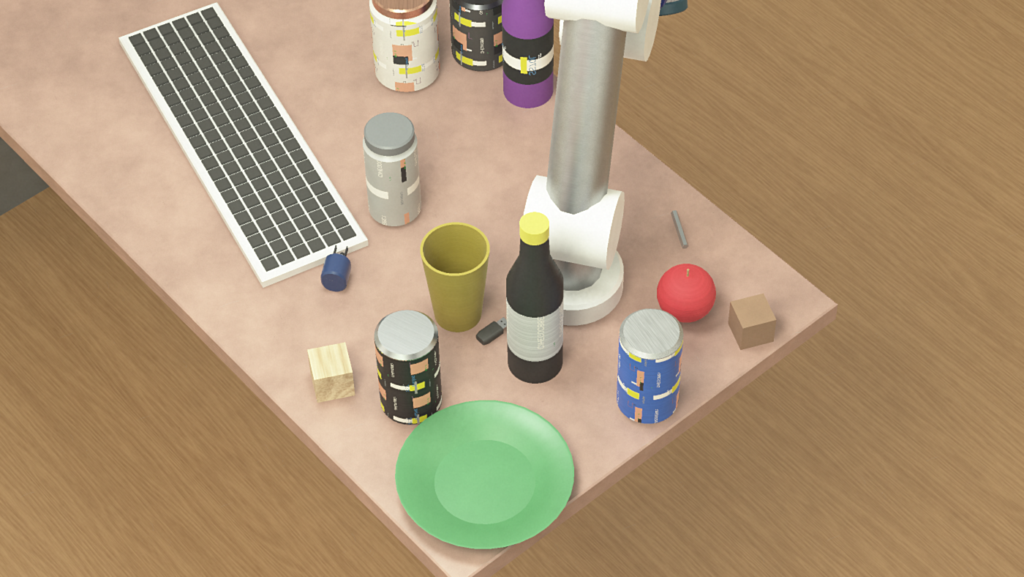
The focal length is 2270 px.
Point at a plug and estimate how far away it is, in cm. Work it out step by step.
Position in the image: (336, 271)
Edge pixels: (331, 290), (340, 253)
Apparent span = sqrt((340 - 331)**2 + (290 - 253)**2) = 38 px
True span ~ 4.3 cm
Depth = focal length * true span / apparent span = 2270 * 4.3 / 38 = 256.9 cm
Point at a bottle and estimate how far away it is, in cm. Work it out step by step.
Position in the image: (535, 305)
Edge pixels: (506, 297), (563, 297)
Apparent span = 563 - 506 = 57 px
True span ~ 5.9 cm
Depth = focal length * true span / apparent span = 2270 * 5.9 / 57 = 235.0 cm
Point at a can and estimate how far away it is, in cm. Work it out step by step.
Position in the image: (649, 365)
Edge pixels: (618, 364), (680, 367)
Apparent span = sqrt((680 - 618)**2 + (367 - 364)**2) = 62 px
True span ~ 6.4 cm
Depth = focal length * true span / apparent span = 2270 * 6.4 / 62 = 234.3 cm
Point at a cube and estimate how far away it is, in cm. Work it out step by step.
Position in the image: (752, 321)
Edge pixels: (746, 297), (757, 345)
Apparent span = sqrt((757 - 746)**2 + (345 - 297)**2) = 49 px
True span ~ 5.3 cm
Depth = focal length * true span / apparent span = 2270 * 5.3 / 49 = 245.5 cm
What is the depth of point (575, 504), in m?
2.355
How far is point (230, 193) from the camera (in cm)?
259.2
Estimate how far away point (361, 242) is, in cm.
255.1
